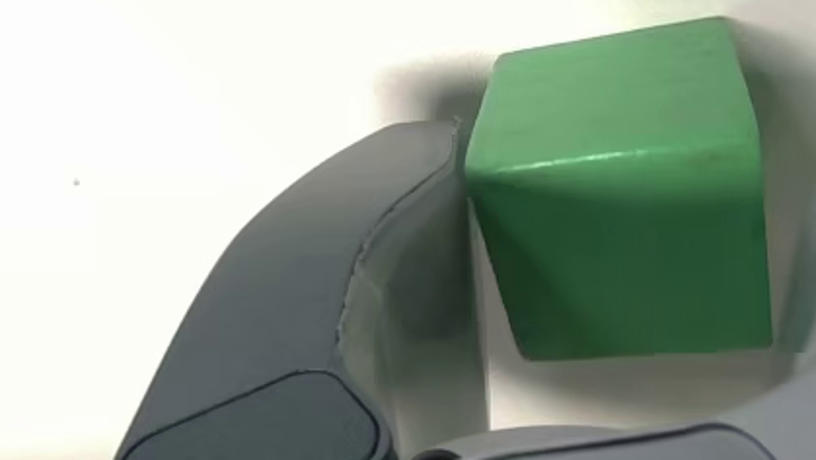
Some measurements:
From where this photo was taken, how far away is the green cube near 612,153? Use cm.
About 10.0 cm from the camera.
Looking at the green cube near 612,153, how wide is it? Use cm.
Around 3.8 cm, I'd say.
